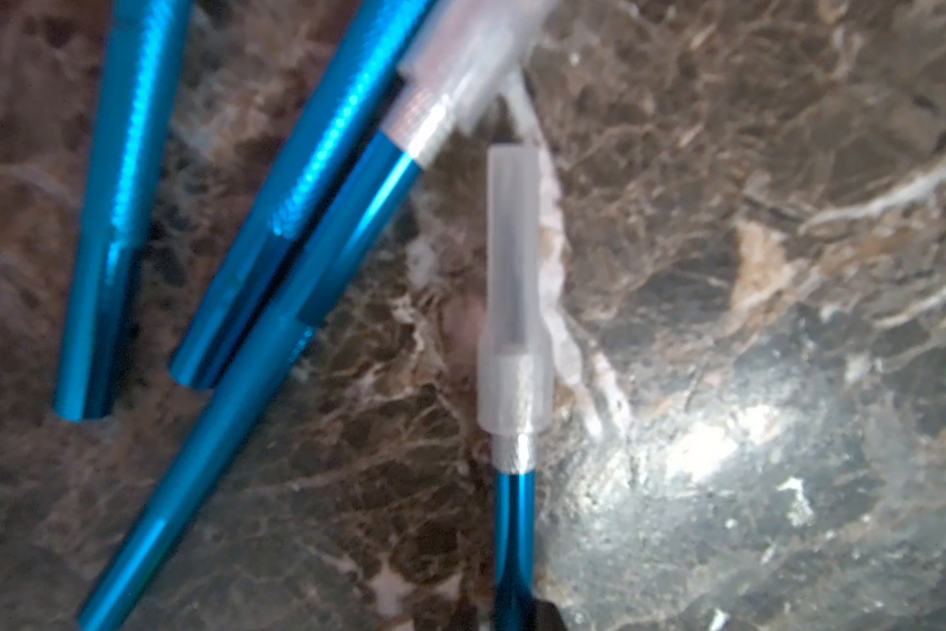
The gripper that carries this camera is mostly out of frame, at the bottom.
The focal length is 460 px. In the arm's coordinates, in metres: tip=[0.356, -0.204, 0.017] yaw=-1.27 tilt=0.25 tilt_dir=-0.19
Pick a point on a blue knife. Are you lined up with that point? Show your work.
Blue knife: at (514, 537)
Spot straight below the gripper: (504, 627)
Offset right in the image ≈ 0.002 m
Offset up in the image ≈ 0.022 m
Image right, in the arm's axes = (cos(yaw), sin(yaw)) = (cos(-1.27), sin(-1.27)) = (0.296, -0.955)
Image up, in the arm's axes = (-sin(yaw), cos(yaw)) = (0.955, 0.296)
Move = offset right × image right + offset up × image up = 0.002 × (0.296, -0.955) + 0.022 × (0.955, 0.296) = (0.022, 0.005) m
New position = tip + move = (0.356, -0.204) + (0.022, 0.005) = (0.378, -0.199) m
Distance to move = √(0.022² + 0.005²) = 0.023 m
Lined up (within 0.02 m)? 0.023 ≥ 0.02, so no
